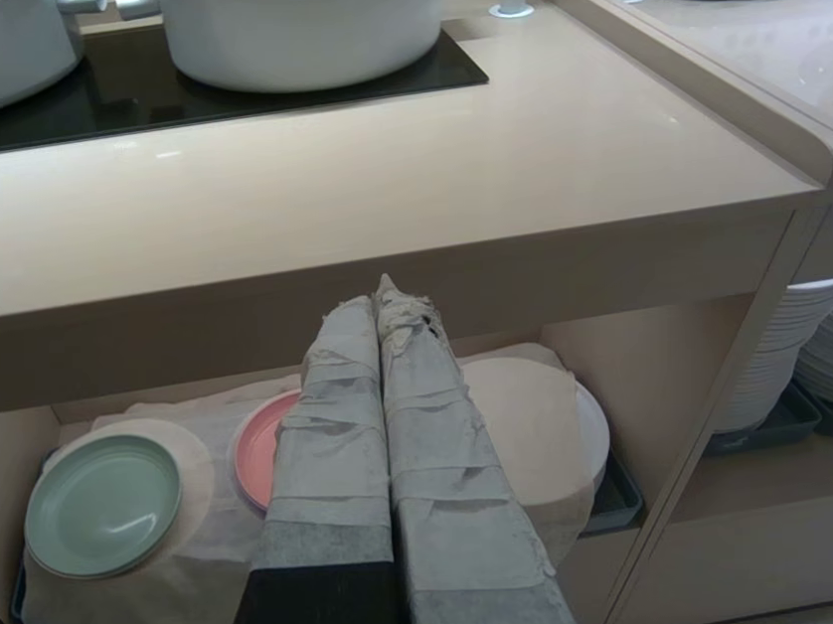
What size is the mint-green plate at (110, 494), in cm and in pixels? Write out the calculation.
Physical span ≈ 19.3 cm
Edge pixels: (59, 574), (147, 438)
Span in pixels = √((147 - 59)² + (574 - 438)²) = 162 px
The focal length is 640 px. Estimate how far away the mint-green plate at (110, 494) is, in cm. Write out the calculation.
Distance = focal length · physical span / span in pixels = 640 · 19.3 / 162 = 76.2 cm
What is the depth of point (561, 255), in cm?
46.2
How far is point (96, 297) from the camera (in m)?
0.43
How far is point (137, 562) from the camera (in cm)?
73.6
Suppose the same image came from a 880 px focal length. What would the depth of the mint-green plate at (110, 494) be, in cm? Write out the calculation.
Distance = focal length · physical span / span in pixels = 880 · 19.3 / 162 = 104.8 cm
